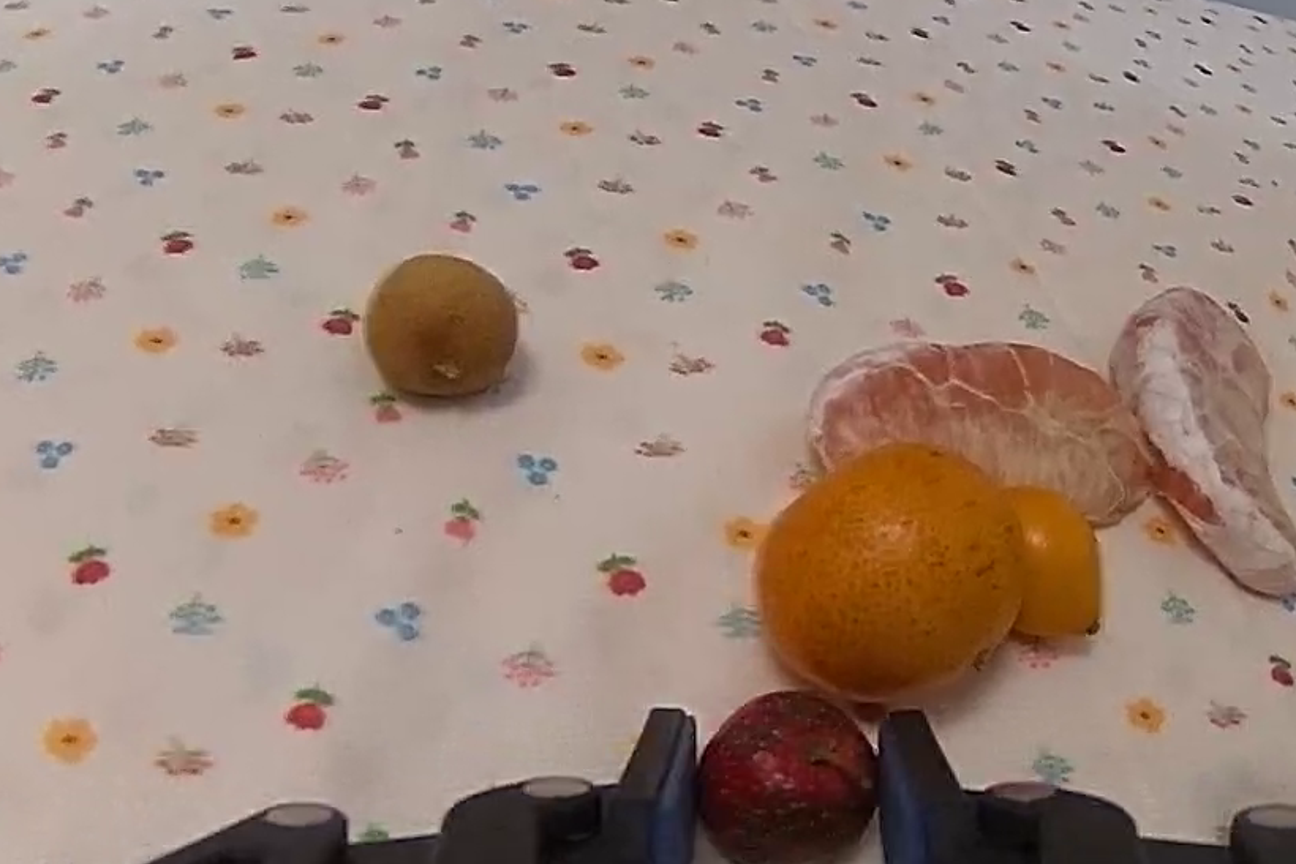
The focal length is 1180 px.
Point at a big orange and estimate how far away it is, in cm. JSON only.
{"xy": [892, 572], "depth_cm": 16.7}
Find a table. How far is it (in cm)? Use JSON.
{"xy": [19, 386], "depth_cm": 18.4}
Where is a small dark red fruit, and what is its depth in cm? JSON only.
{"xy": [786, 781], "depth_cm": 14.1}
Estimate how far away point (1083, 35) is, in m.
0.437
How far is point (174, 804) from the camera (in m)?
0.143
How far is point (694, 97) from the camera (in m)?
0.317
